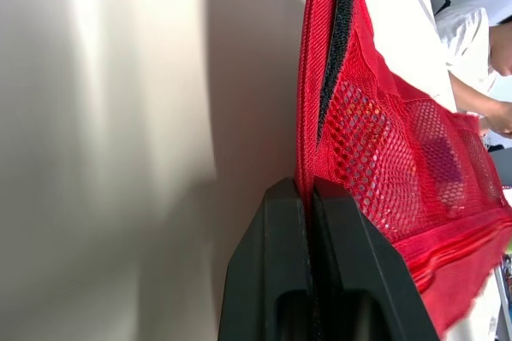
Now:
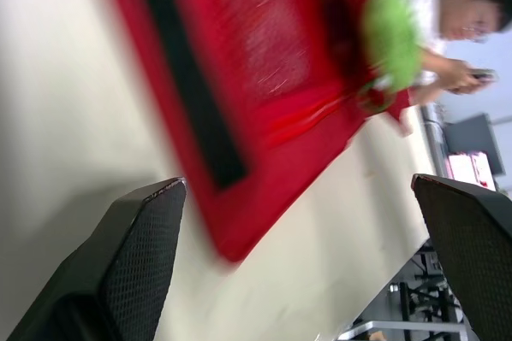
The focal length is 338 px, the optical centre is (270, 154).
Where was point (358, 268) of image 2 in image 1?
out of view
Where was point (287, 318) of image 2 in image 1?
out of view
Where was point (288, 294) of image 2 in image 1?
out of view
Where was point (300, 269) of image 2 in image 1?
out of view
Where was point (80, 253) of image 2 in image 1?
on the gripper
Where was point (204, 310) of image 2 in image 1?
out of view
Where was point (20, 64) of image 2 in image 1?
out of view
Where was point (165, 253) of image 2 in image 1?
on the gripper
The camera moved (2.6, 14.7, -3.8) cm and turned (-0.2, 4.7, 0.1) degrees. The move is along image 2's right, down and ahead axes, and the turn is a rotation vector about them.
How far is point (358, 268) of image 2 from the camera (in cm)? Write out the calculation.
In image 1: out of view, so can't triangulate
Depth by eye ≈ 23.3 cm
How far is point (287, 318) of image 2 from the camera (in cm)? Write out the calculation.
In image 1: out of view, so can't triangulate
Depth by eye ≈ 14.9 cm
